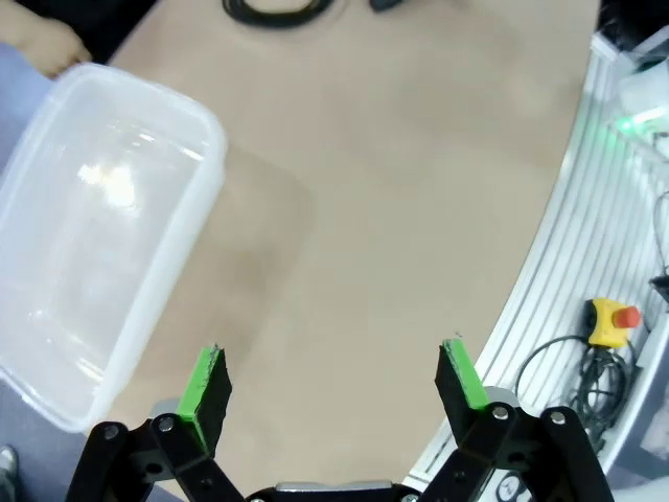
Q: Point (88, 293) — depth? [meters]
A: 0.376 m.
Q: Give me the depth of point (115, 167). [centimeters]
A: 38.7 cm.
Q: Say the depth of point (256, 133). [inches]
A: 16.1 in.
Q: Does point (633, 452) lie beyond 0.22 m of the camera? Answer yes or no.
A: Yes.
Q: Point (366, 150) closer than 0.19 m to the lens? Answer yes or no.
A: No.
